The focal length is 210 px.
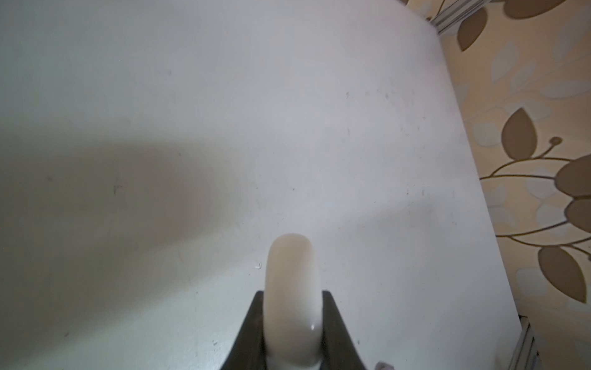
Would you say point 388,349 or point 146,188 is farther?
point 388,349

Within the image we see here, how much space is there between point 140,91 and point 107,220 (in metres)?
0.08

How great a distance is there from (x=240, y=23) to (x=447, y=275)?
0.42 m

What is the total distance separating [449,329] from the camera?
0.30 metres

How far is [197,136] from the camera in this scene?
15.8 centimetres

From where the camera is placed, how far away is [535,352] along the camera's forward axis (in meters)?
0.48

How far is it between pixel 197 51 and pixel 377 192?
237 mm

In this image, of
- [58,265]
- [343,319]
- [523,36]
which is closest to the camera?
[58,265]

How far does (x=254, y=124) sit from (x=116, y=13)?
0.12m

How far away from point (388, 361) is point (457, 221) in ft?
0.91

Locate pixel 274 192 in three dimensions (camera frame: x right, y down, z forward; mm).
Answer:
(-19, 6, 186)

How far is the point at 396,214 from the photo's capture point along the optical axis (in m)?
0.28

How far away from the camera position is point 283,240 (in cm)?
8.7

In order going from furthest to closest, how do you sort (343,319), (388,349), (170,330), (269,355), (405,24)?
1. (405,24)
2. (388,349)
3. (343,319)
4. (170,330)
5. (269,355)

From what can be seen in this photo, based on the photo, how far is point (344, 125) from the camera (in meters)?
0.26

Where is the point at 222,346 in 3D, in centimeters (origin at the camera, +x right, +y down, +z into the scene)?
(-4.9, 10.1, 14.1)

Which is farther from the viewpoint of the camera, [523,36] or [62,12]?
[523,36]

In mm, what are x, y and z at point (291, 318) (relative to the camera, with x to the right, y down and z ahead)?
(-1, 40, 67)

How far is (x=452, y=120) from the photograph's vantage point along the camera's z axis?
0.47 metres

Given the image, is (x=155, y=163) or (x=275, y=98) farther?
(x=275, y=98)

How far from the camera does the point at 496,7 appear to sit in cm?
49.0

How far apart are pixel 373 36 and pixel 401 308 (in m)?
0.38

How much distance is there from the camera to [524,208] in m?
0.49
